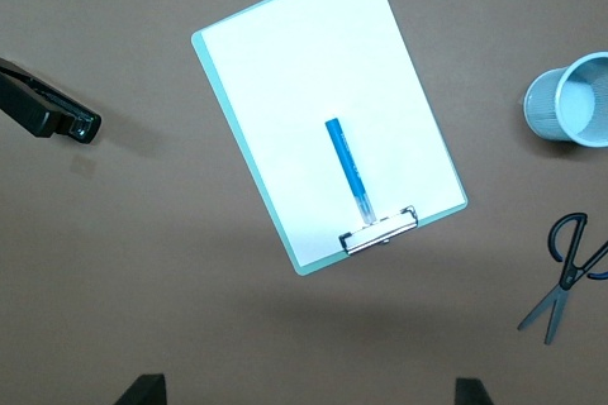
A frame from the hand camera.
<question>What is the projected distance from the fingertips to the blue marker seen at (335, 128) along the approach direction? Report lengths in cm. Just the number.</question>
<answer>41</answer>
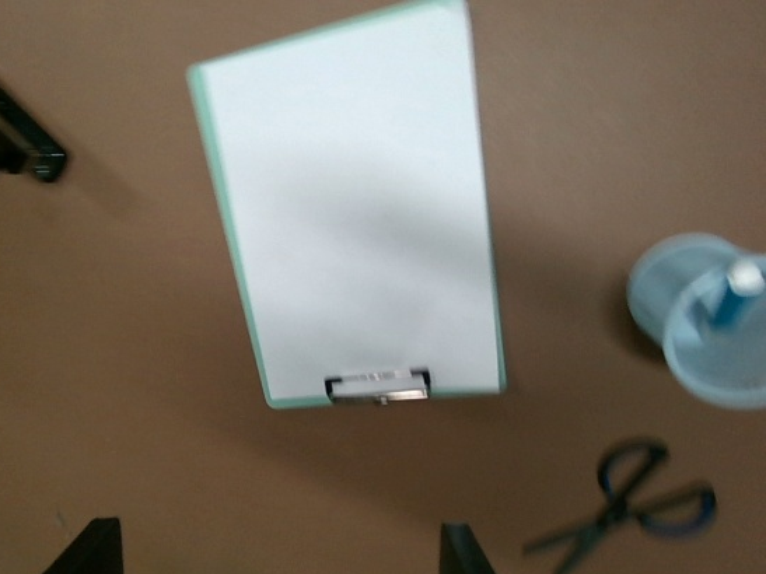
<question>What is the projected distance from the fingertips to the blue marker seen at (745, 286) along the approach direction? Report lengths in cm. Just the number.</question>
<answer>13</answer>
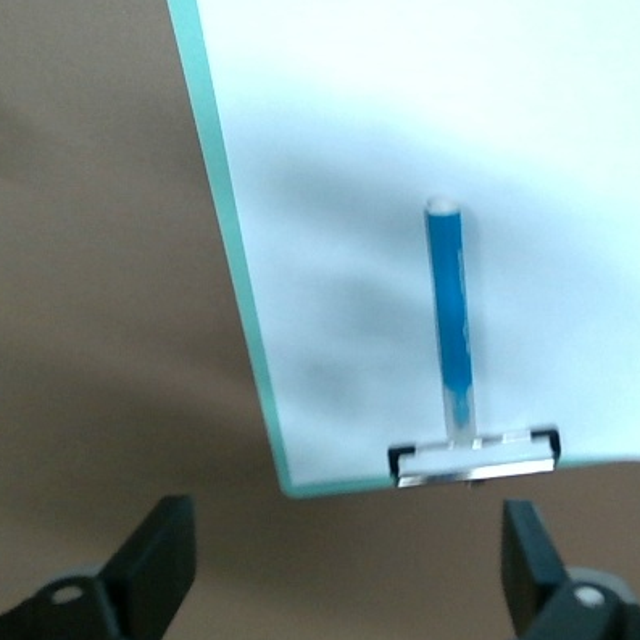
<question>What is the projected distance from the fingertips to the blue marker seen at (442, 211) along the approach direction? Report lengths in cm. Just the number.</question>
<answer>16</answer>
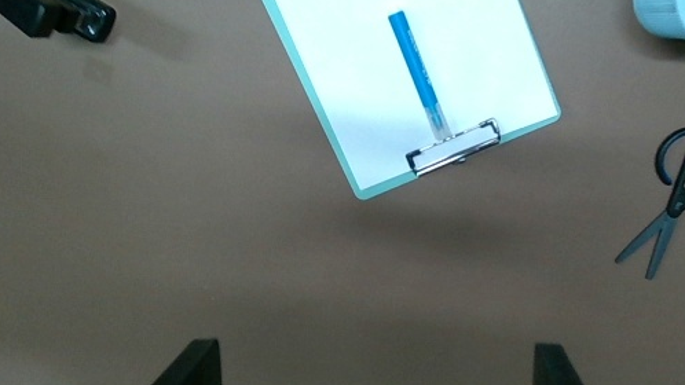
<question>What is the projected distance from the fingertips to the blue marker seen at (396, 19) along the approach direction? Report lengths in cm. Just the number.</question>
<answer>35</answer>
